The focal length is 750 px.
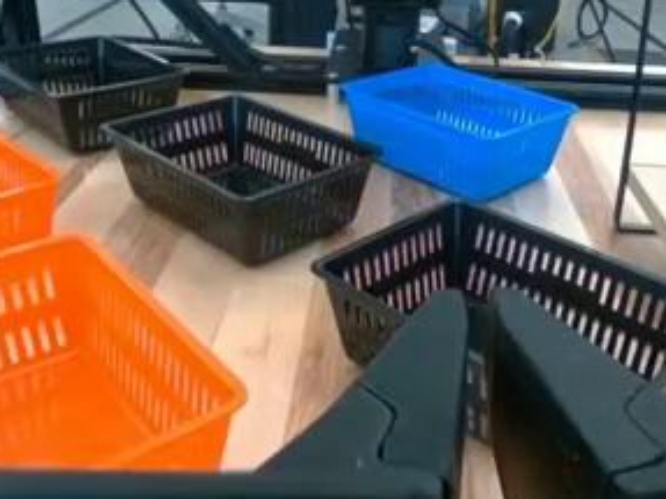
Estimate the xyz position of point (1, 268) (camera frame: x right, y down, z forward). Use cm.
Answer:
(-14.6, 0.7, 35.0)

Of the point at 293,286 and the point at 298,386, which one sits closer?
the point at 298,386

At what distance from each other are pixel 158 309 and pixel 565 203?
1.115 feet

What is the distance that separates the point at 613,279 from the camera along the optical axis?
34.7 cm

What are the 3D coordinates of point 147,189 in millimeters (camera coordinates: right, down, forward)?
(-125, -42, 524)

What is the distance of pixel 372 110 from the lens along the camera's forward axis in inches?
22.45

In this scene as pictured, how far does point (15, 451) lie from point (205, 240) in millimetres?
187

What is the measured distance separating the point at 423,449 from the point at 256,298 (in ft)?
1.248

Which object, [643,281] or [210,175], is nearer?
[643,281]

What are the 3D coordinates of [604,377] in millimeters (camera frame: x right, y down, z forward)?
(28, 13, 74)

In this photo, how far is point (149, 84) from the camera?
0.638 m

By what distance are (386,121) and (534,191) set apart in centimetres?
12.6

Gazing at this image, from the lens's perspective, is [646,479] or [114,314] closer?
[646,479]

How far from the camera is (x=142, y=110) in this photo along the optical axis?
64.3cm

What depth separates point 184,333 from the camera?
0.977 ft

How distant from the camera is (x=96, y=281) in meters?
0.356

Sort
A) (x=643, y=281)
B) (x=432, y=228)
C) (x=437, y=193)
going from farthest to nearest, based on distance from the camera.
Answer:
(x=437, y=193), (x=432, y=228), (x=643, y=281)

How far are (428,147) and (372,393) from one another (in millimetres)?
485

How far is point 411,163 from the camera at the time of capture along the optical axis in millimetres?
567

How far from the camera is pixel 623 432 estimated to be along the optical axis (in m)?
0.065

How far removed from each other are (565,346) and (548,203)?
0.483 meters

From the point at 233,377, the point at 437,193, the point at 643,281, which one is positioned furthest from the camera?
the point at 437,193

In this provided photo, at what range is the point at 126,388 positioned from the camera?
13.93 inches
